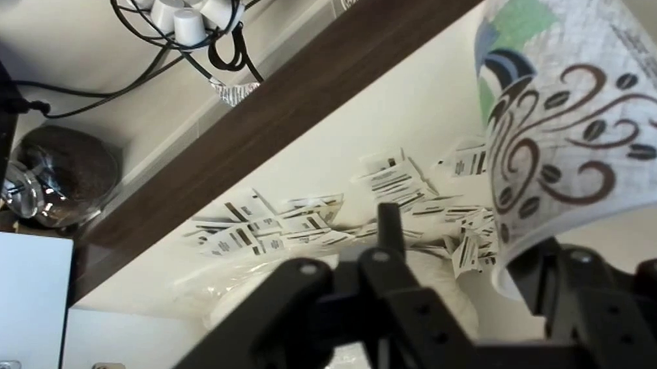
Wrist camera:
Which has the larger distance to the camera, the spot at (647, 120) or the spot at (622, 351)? the spot at (647, 120)
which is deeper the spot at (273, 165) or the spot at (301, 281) the spot at (273, 165)
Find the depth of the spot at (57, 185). around 113.4 cm
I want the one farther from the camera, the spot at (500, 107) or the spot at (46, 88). the spot at (46, 88)
